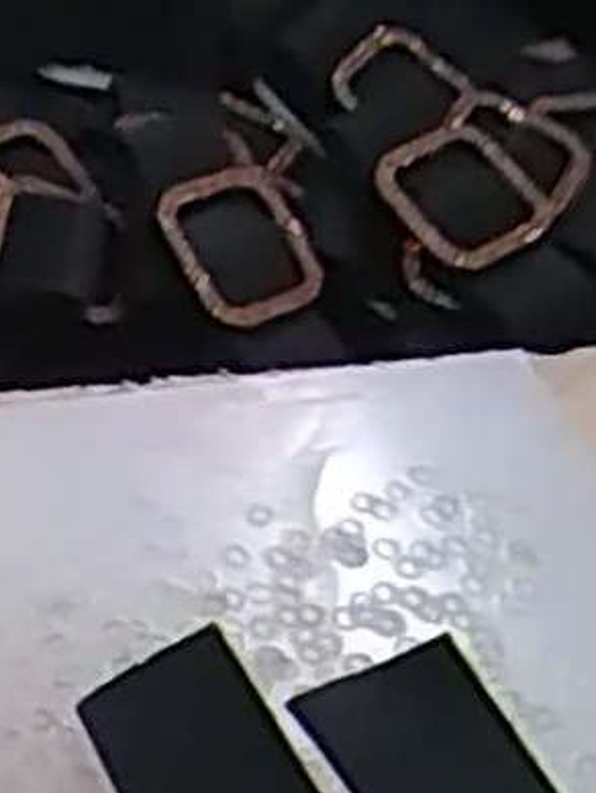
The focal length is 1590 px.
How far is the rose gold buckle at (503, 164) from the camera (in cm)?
30.2
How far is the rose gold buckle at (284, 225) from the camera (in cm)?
28.4
